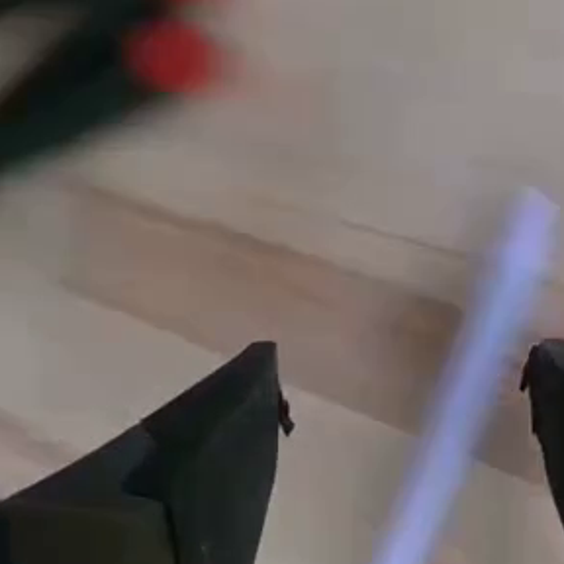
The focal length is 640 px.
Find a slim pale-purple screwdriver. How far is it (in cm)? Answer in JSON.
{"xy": [469, 375], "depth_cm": 12.6}
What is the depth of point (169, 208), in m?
0.153
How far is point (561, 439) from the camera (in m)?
0.092
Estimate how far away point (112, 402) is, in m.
0.167
